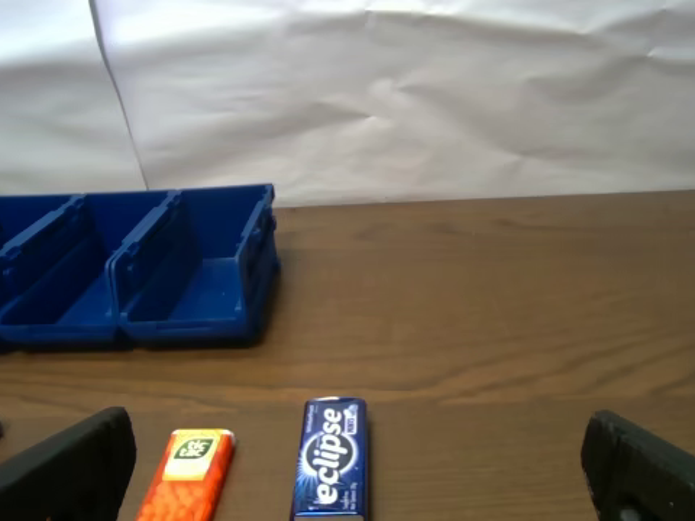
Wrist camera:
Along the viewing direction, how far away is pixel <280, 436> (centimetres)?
about 30.5 cm
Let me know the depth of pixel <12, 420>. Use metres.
about 0.335 m
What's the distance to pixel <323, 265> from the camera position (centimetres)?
about 48.8 cm
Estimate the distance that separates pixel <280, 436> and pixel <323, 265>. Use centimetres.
about 21.3 cm
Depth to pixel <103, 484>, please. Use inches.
about 3.5 in
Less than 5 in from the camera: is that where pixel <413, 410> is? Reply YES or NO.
NO
